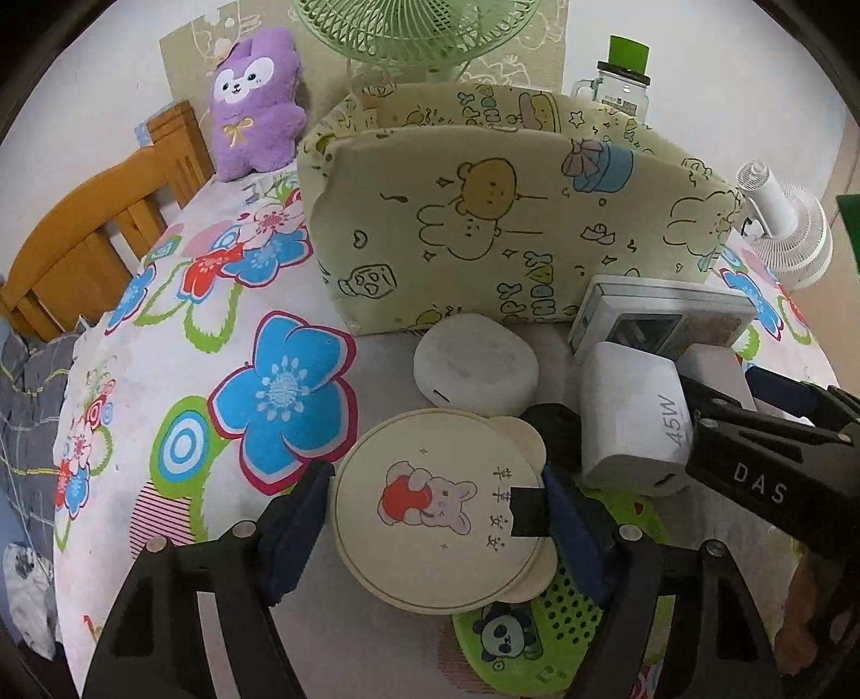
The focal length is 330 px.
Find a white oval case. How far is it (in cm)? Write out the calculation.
Pixel: (476, 366)
Edge pixels: (415, 351), (538, 377)
Apparent span = √((538 − 415)² + (377 − 351)²) = 126 px
Actual span ≈ 5.3 cm
Distance = focal length × actual span ÷ apparent span = 330 × 5.3 ÷ 126 = 13.9 cm
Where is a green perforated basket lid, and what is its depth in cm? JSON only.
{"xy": [543, 646], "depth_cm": 8.1}
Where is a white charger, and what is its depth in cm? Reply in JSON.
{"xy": [632, 424], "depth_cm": 10.1}
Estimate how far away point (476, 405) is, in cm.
12.7
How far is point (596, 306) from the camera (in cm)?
12.7
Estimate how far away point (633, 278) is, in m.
0.127
